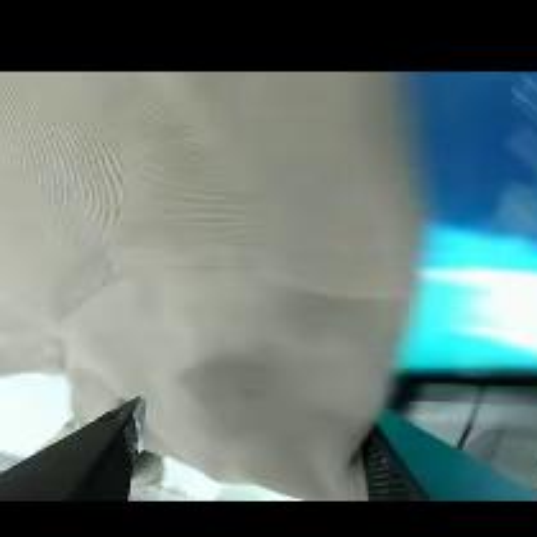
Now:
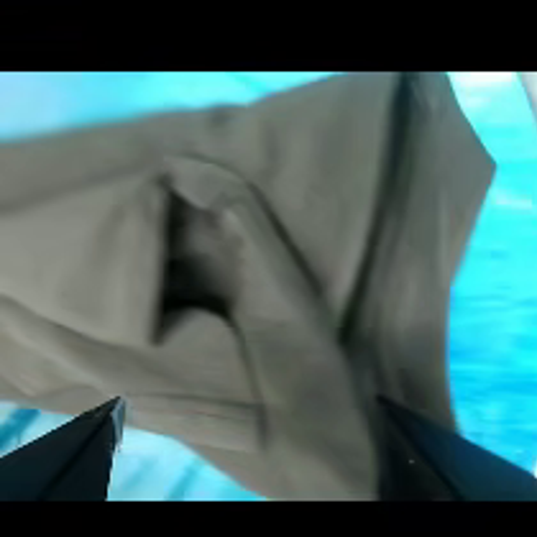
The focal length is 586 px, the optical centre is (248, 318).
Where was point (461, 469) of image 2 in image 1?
on the gripper
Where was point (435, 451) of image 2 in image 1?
on the gripper
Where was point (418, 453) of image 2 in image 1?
on the gripper
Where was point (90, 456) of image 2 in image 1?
on the gripper
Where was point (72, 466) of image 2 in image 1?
on the gripper
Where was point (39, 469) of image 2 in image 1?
on the gripper
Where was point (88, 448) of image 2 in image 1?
on the gripper
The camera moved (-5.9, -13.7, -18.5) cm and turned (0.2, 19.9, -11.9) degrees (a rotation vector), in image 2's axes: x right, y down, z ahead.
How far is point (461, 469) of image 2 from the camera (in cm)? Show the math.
Same point in image 1: it moves with the camera, so can't triangulate
Estimated depth ≈ 13.9 cm
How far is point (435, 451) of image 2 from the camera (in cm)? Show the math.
Same point in image 1: it moves with the camera, so can't triangulate
Estimated depth ≈ 15.0 cm
